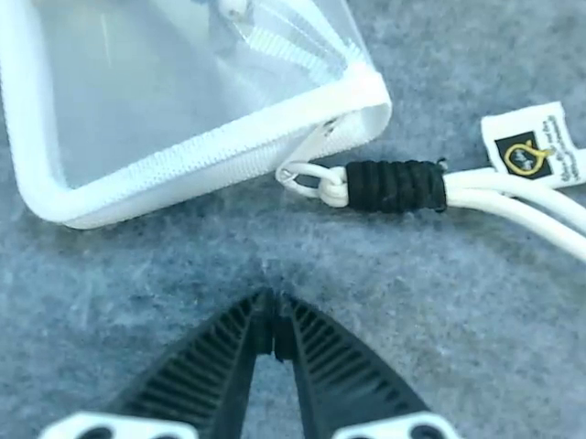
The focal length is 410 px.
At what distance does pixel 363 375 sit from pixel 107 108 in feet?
0.422

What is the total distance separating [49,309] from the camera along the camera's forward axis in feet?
0.459

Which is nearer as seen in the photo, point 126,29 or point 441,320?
point 441,320

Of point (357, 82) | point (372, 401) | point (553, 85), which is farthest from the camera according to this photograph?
point (553, 85)

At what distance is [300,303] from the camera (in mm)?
117

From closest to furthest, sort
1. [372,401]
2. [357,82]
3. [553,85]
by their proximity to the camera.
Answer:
[372,401], [357,82], [553,85]

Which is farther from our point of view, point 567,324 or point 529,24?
point 529,24

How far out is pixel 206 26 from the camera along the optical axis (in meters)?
0.156

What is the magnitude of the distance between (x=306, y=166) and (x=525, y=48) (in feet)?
0.301

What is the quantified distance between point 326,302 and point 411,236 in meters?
0.036

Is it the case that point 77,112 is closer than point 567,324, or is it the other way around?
point 567,324

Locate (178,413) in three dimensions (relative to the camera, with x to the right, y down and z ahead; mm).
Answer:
(-24, 38, 81)

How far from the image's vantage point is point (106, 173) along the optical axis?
145 mm

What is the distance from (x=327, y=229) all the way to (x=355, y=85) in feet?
0.154

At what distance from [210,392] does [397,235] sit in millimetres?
79

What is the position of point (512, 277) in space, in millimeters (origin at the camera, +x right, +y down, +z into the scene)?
(67, 19, 134)

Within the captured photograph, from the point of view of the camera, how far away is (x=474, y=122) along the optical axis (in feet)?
0.476

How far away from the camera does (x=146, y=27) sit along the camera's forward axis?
0.159 m

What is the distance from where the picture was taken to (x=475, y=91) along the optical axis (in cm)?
14.7

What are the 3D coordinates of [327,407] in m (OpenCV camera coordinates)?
(0.005, 0.038, 0.083)

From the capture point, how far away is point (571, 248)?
0.126m

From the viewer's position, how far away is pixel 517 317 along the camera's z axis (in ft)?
0.431
